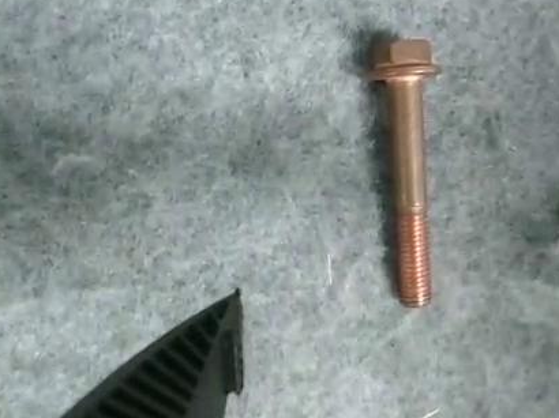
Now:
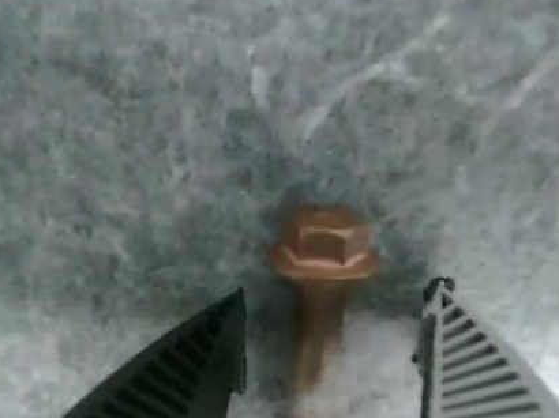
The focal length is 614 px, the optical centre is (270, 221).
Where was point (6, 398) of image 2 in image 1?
[196, 204]
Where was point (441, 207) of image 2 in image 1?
[472, 44]
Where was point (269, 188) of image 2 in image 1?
[358, 39]
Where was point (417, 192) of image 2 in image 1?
[455, 34]
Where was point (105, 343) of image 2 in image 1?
[260, 158]
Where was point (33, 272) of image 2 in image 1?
[210, 110]
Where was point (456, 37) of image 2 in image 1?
out of view
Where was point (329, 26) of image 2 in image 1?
out of view
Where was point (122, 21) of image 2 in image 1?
out of view
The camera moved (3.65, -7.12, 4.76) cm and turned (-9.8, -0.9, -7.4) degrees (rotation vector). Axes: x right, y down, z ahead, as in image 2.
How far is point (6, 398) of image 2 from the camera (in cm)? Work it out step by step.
Same point in image 1: (196, 204)
Lens distortion: small
Corrected for the turn = (196, 204) rotated by (9.8, 0.9, 7.4) degrees = (214, 89)
Parallax in y = 89 - 398 = -309 px
Pixels from centre = 89 - 221 = -132 px
Depth = (focal length * move down - pixels from centre * move ahead) / parallax = (614 * (-7.12) - (-132) * 4.76) / (-309) = (-4371.68 - (-628.32)) / (-309) = -3743.36 / (-309) = 12.1 cm
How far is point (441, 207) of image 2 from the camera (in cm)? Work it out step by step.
Same point in image 1: (472, 44)
Lens distortion: small
Corrected for the turn = (472, 44) rotated by (9.8, 0.9, 7.4) degrees = (526, -47)
Parallax in y = -47 - 207 = -254 px
Pixels from centre = -47 - 221 = -268 px
Depth = (focal length * move down - pixels from centre * move ahead) / parallax = (614 * (-7.12) - (-268) * 4.76) / (-254) = (-4371.68 - (-1275.68)) / (-254) = -3096 / (-254) = 12.2 cm
